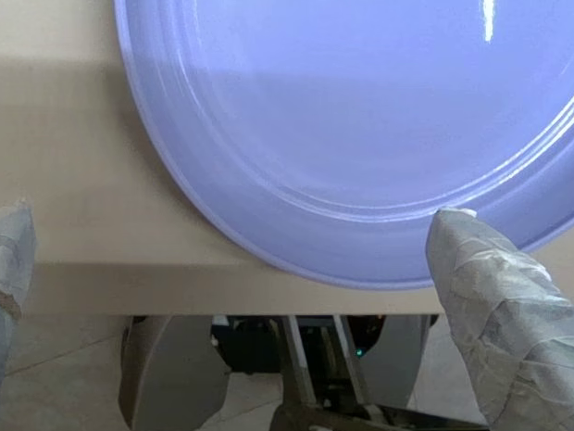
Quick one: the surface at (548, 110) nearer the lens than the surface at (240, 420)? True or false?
true

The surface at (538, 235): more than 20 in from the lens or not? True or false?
false

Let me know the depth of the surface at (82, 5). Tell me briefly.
Looks like 7.0 in.

